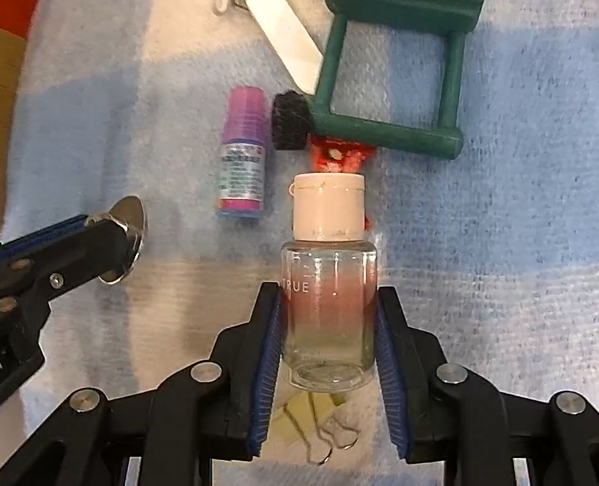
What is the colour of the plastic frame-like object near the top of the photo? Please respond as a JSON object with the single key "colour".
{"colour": "green"}

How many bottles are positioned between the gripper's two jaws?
One

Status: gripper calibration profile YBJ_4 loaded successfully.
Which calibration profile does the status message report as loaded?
YBJ_4

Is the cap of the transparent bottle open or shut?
Shut

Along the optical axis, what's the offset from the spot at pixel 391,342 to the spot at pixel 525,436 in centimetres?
-2.9 cm

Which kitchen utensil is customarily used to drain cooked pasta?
A colander

